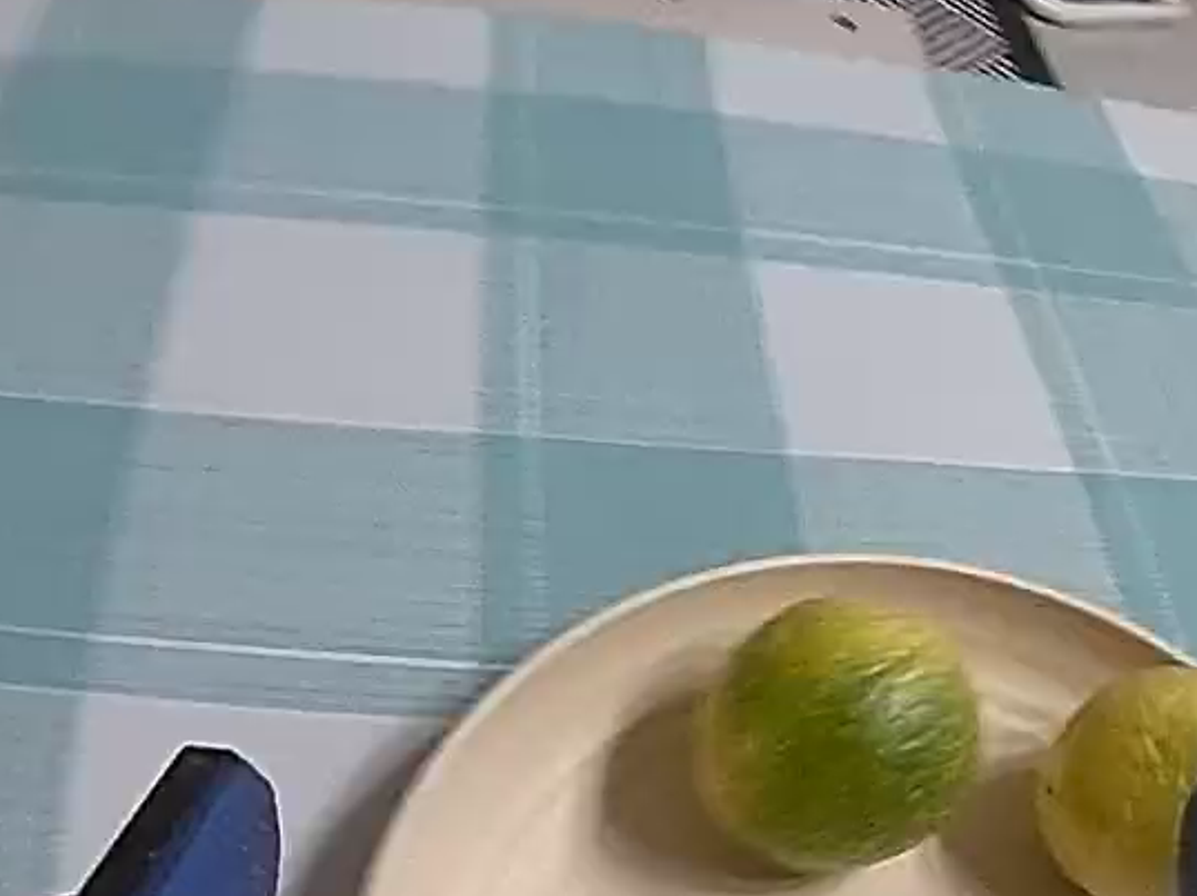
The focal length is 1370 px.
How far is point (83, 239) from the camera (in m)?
0.352
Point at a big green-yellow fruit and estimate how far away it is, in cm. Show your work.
Position in the image: (844, 737)
Opposite edges: (695, 734), (977, 734)
Span in the image = 977 - 695 = 282 px
True span: about 5.3 cm
Distance = focal length * true span / span in the image = 1370 * 5.3 / 282 = 25.7 cm
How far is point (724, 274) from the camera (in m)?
0.403
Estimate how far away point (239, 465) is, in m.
0.311
